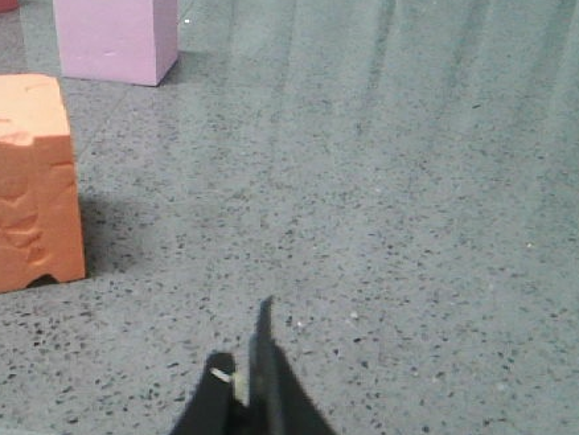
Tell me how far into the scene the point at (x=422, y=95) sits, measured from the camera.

17.0 in

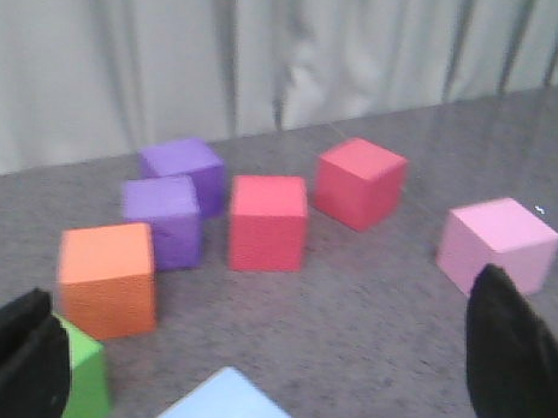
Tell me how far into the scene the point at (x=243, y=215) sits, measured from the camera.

18.6 in

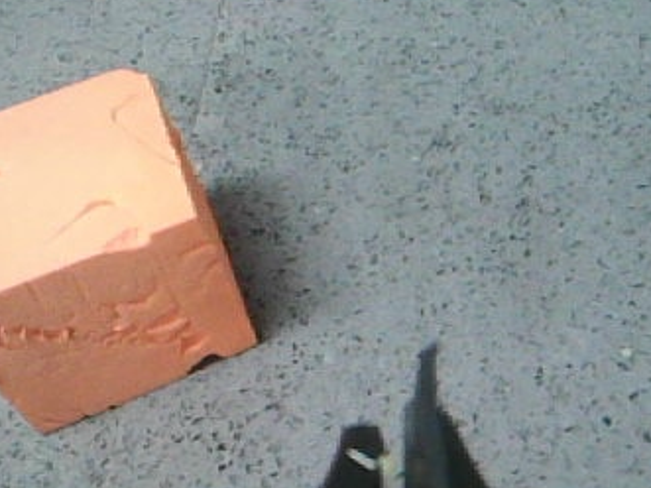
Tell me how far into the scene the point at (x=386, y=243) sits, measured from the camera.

11.2 in

